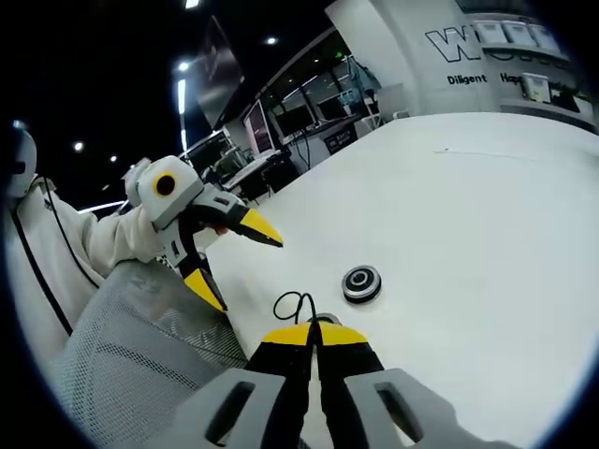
[request] which one closer to camera, point x=233, y=259 or point x=293, y=249?
(A) point x=233, y=259 (B) point x=293, y=249
[reply] (B) point x=293, y=249
[request] Which is further into the scene, point x=178, y=123 or point x=467, y=274?
(A) point x=467, y=274 (B) point x=178, y=123
[reply] (B) point x=178, y=123
[request] Quick one: depth of point x=412, y=373?
(A) 32.8cm (B) 55.7cm (C) 11.3cm (D) 19.3cm
[reply] (C) 11.3cm
[request] How far does point x=356, y=325 lie from the point of view of this shot?
(A) 11.1cm (B) 18.1cm
[reply] (B) 18.1cm
[request] Does the gap between the lens and point x=437, y=156 exceed 87cm?
(A) Yes (B) No
[reply] (B) No
